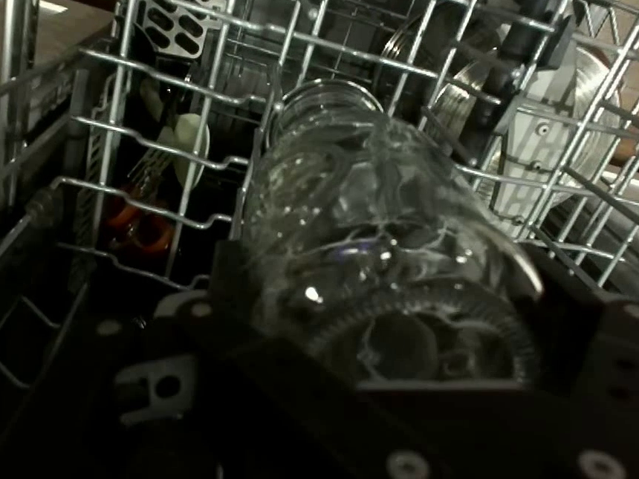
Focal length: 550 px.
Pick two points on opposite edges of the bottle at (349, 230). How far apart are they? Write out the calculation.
Physical size ≈ 6.9 cm
Edge pixels: (242, 232), (498, 229)
Size in pixels = √((498 − 242)² + (232 − 229)²) = 256 px
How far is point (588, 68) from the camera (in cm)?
35.1
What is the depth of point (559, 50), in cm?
27.8
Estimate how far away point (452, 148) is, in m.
0.331
